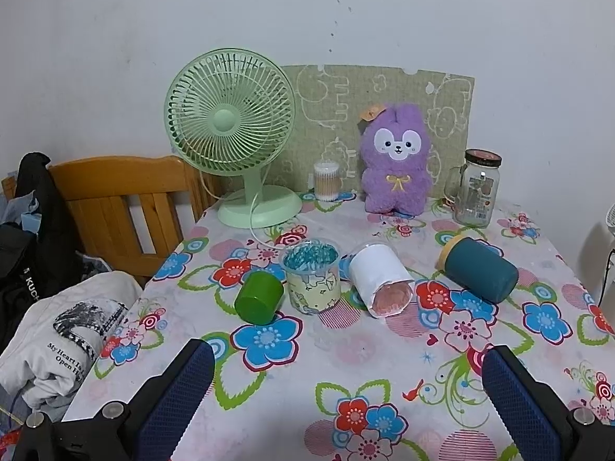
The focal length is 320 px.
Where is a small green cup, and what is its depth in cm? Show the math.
Location: (259, 296)
Edges: (249, 323), (269, 272)
Size in the image = sqrt((269 - 249)^2 + (323 - 272)^2) = 55 px
Physical size ≈ 6.7 cm
Distance = focal length * physical size / size in the image = 320 * 6.7 / 55 = 39.0 cm
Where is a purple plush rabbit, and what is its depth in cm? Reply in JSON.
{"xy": [395, 163], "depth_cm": 59.0}
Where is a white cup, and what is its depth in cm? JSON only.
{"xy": [382, 278], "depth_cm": 36.9}
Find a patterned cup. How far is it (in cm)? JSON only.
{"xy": [314, 275], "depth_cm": 36.3}
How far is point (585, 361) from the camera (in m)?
0.312
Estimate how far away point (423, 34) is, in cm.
53.5
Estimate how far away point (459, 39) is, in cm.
53.4
